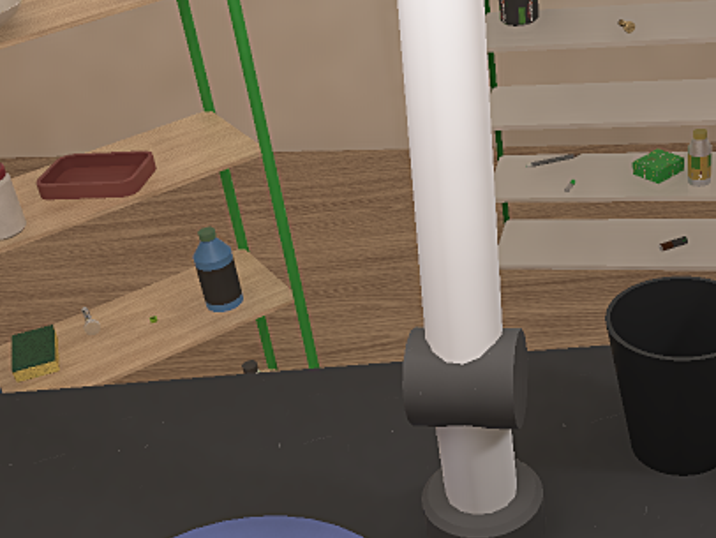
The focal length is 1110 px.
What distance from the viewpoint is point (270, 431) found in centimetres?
78.8

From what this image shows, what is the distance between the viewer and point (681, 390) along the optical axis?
638mm

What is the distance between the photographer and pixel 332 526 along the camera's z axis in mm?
673

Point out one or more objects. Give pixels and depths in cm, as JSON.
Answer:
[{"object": "cup", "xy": [681, 392], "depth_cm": 63.9}]

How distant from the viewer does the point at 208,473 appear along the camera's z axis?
0.759 meters

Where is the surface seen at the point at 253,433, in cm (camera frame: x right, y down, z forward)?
(-7.4, 11.6, 78.9)

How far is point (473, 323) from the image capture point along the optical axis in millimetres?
578

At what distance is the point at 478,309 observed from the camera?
576 mm

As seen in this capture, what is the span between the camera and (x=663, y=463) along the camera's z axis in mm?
682

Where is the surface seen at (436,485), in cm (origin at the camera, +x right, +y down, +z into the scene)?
(4.7, 13.0, 66.1)

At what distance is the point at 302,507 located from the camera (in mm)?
715
